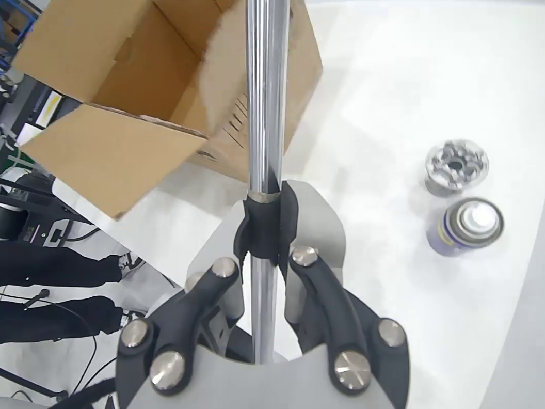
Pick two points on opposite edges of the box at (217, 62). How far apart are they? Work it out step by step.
Real size: about 47.0 cm
Edge pixels: (30, 75), (319, 55)
Size in pixels = sqrt((319 - 30)^2 + (75 - 55)^2) = 290 px
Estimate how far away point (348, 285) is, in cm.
32.2
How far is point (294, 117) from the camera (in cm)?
40.7
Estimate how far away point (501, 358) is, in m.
0.247
